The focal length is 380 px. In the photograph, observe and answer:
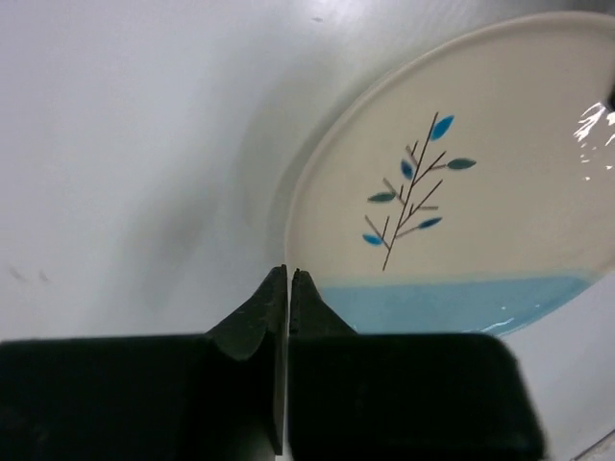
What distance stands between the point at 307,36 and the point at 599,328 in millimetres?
286

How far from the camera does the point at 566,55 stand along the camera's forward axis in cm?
18.7

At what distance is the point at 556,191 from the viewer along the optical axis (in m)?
0.22

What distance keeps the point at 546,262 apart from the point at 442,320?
0.07 meters

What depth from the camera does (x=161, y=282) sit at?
0.25 meters

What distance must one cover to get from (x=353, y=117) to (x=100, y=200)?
6.13 inches

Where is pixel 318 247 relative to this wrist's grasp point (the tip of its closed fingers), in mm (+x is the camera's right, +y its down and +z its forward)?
(11, -9, 76)

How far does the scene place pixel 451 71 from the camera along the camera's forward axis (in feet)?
0.63

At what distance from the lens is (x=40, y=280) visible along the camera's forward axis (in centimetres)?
24.5

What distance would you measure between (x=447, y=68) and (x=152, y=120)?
15.8 cm

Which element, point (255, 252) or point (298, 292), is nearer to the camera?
point (298, 292)

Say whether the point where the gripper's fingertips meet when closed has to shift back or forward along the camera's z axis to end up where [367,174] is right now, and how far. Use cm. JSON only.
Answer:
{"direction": "forward", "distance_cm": 6.1}

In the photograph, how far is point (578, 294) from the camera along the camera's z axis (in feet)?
0.84

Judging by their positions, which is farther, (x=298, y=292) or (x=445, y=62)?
(x=445, y=62)

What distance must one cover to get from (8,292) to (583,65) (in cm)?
36.7

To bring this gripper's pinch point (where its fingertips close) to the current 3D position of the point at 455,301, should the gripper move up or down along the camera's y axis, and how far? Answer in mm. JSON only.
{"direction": "down", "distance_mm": 28}

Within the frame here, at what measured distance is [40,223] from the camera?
0.749ft

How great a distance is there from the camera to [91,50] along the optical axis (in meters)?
0.19

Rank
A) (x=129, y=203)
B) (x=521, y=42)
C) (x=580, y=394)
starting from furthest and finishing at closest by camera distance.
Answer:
(x=580, y=394)
(x=129, y=203)
(x=521, y=42)

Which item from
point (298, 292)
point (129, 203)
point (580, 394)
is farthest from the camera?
point (580, 394)

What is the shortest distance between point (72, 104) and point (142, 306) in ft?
0.43

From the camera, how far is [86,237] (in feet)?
0.77

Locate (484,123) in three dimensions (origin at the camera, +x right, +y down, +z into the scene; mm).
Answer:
(93, -58, 201)

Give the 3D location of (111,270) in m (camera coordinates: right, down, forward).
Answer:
(-0.130, 0.026, 0.243)

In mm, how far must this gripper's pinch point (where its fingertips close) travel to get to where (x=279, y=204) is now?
86

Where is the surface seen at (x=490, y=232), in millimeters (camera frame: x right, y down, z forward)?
(110, 1, 229)
